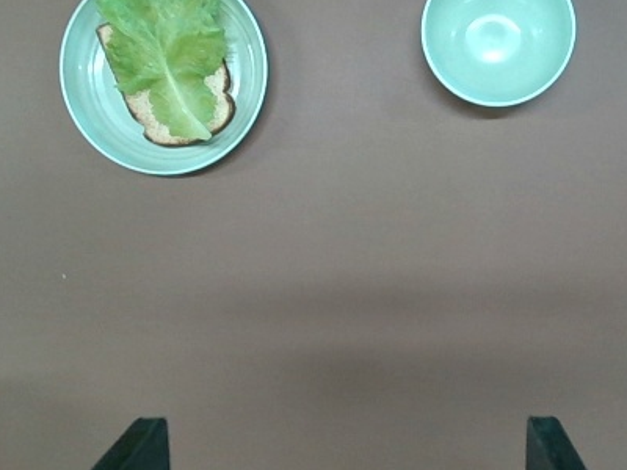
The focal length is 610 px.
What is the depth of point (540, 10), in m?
0.56
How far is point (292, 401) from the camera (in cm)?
61.1
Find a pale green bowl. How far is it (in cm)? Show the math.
Position in the image: (499, 25)
Endpoints: (422, 28), (576, 28)
Span in pixels = 576 - 422 = 154 px
Physical span ≈ 13.7 cm
Distance from the camera = focal length * physical span / span in pixels = 610 * 13.7 / 154 = 54.3 cm
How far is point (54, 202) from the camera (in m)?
0.61
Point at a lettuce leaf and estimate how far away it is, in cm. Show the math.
Position in the image: (160, 13)
Endpoints: (111, 67), (225, 46)
Span in pixels = sqrt((225 - 111)^2 + (67 - 46)^2) = 116 px
Physical span ≈ 11.0 cm
Distance from the camera = focal length * physical span / span in pixels = 610 * 11.0 / 116 = 57.8 cm
